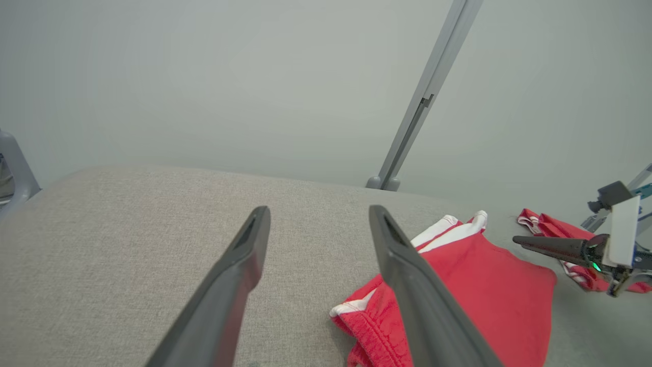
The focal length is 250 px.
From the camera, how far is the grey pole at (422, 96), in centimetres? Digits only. 65.4
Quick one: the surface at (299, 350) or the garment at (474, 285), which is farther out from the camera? garment at (474, 285)
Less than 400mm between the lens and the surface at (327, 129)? No.
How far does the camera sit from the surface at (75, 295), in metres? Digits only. 0.207
